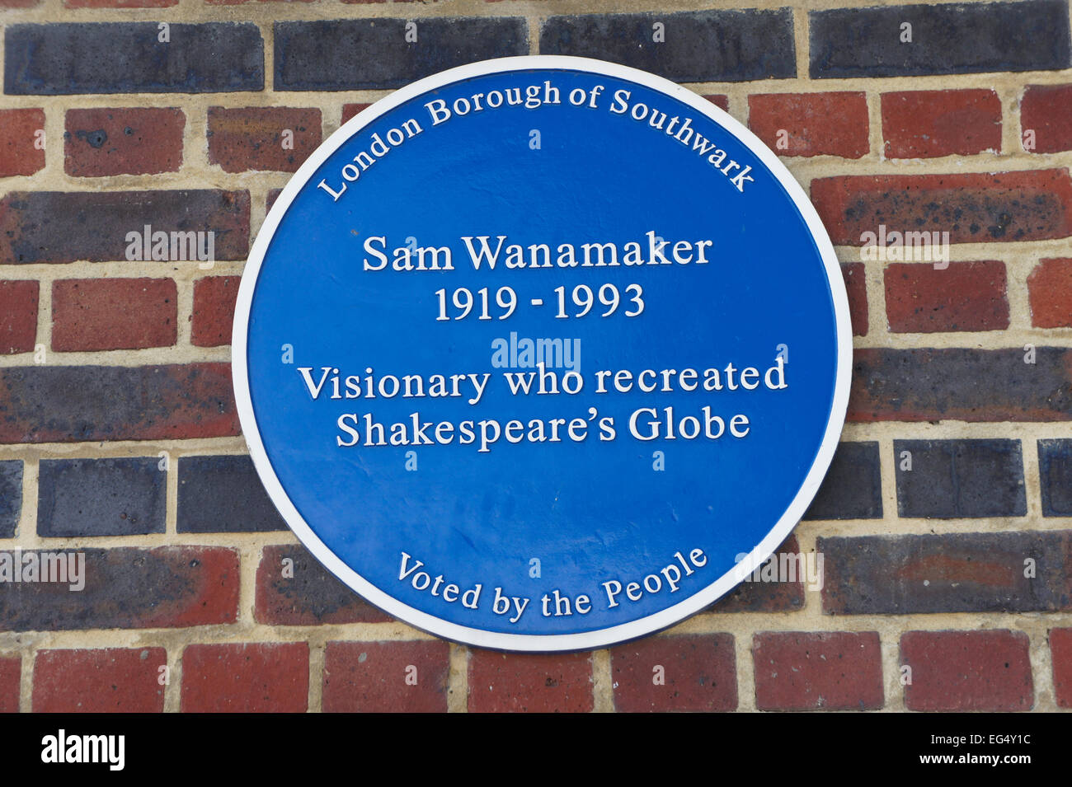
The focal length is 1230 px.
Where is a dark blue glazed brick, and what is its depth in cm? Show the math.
Pixel: (388, 49)
Endpoints: (275, 60), (528, 36)
Size in pixels = √((528 - 275)² + (60 - 36)²) = 254 px
Actual size ≈ 21.7 cm
Distance from the camera = focal length × actual size / size in pixels = 1230 × 21.7 / 254 = 105.1 cm
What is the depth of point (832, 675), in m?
0.986
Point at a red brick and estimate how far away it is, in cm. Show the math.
Pixel: (306, 592)
Endpoints: (257, 574), (388, 622)
Size in pixels = √((388 - 257)² + (622 - 574)²) = 140 px
Actual size ≈ 11.3 cm
Distance from the camera = focal length × actual size / size in pixels = 1230 × 11.3 / 140 = 99.3 cm
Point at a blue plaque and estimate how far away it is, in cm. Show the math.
Pixel: (542, 353)
Endpoints: (237, 369), (850, 335)
Size in pixels = √((850 - 237)² + (369 - 335)²) = 614 px
Actual size ≈ 49.6 cm
Distance from the camera = focal length × actual size / size in pixels = 1230 × 49.6 / 614 = 99.4 cm
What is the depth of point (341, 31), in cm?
105.6
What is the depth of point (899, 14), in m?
1.047
